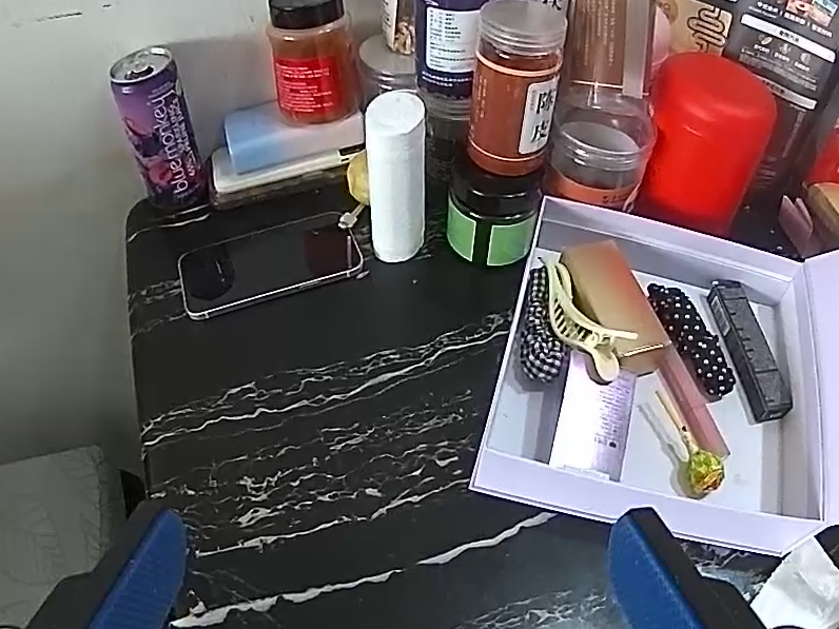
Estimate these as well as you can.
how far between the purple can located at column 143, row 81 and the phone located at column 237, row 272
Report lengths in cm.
17.1

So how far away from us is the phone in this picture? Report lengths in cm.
50.6

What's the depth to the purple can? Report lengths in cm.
44.7

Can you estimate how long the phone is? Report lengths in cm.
14.5

